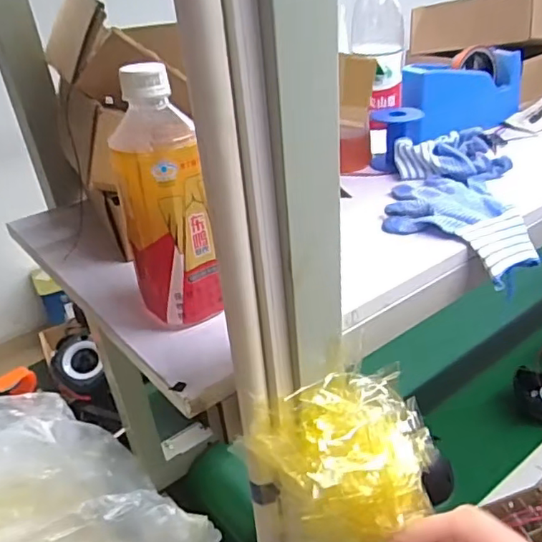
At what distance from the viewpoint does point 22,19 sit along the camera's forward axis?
598 millimetres

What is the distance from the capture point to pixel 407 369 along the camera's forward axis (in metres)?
1.13

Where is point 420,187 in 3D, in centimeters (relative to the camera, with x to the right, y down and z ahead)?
(16.7, -9.2, 62.4)

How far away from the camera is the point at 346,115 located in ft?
1.99

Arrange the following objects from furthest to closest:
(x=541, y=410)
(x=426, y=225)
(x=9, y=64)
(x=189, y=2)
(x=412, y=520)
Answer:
1. (x=541, y=410)
2. (x=9, y=64)
3. (x=426, y=225)
4. (x=412, y=520)
5. (x=189, y=2)

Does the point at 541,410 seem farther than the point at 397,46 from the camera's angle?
Yes

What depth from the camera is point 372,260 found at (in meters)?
0.52

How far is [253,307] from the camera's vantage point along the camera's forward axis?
32.9 centimetres

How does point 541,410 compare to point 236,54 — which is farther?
point 541,410

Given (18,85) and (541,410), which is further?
(541,410)

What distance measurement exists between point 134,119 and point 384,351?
0.84 metres

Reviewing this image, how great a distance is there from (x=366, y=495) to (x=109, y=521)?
561 mm

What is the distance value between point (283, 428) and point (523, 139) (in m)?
0.58

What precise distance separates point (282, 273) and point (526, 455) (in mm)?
809

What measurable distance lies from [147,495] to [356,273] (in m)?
0.51

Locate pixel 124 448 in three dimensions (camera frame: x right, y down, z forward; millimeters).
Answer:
(-241, 295, 921)

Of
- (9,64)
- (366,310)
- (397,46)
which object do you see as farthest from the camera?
(397,46)

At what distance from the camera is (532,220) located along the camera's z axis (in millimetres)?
553

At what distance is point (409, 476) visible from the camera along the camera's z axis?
31.9 centimetres

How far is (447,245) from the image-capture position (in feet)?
1.71

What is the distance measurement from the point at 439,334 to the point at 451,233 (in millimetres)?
661

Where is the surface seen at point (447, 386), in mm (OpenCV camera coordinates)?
(326, 214, 1004)

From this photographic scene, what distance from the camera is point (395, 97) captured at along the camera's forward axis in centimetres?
70.8
